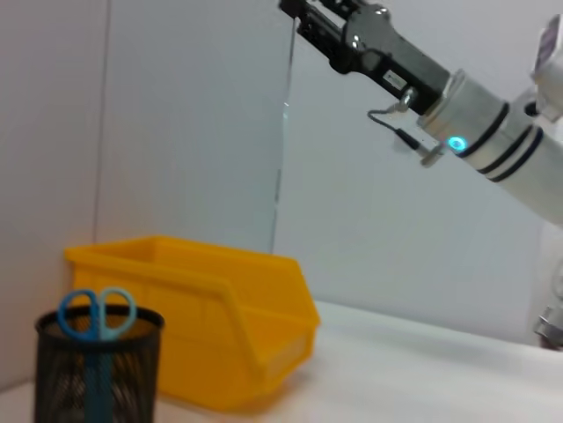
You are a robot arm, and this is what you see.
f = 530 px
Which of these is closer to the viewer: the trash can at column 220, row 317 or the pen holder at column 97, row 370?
pen holder

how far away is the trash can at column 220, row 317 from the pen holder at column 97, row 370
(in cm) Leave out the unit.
12.9

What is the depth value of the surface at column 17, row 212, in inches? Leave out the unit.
18.2

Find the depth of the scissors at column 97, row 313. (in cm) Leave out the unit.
38.3

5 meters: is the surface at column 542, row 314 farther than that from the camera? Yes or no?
No

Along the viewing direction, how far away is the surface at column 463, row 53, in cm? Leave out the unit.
76.9

